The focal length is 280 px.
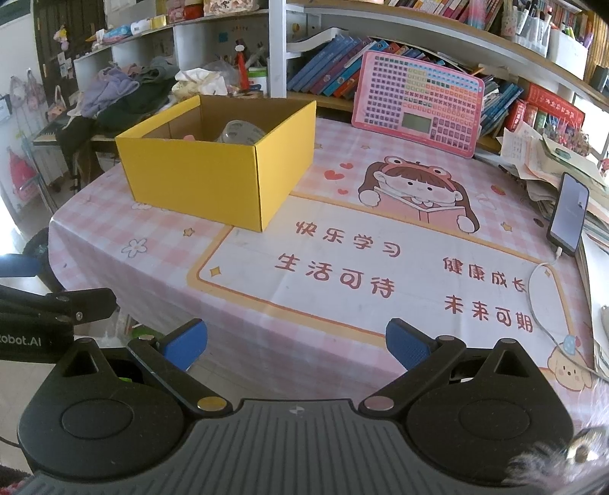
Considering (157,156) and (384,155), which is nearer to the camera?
(157,156)

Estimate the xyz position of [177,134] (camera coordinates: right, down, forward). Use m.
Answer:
(-0.209, -0.214, 0.450)

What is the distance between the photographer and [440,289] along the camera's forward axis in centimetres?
29.5

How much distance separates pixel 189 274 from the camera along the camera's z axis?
1.005ft

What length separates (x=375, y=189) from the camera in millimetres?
436

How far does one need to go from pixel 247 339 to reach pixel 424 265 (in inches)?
8.74

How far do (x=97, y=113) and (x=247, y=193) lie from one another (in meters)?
0.75

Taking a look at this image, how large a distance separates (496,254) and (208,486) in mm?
435

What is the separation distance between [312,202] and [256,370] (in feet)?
0.79

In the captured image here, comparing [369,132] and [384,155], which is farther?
[369,132]

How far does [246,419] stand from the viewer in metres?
0.05

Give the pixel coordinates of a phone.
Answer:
[569,213]

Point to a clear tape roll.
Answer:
[240,131]

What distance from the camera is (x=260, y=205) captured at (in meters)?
0.32

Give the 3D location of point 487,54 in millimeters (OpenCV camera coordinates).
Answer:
(561, -577, 526)

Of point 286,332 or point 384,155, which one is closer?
point 286,332

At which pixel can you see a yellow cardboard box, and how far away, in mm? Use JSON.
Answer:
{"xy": [198, 183], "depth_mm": 331}

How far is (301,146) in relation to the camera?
411 mm

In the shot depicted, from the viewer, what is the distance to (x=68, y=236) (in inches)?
14.85

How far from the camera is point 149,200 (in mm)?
393

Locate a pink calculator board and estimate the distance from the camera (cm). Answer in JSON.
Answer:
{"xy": [417, 103], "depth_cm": 56.5}
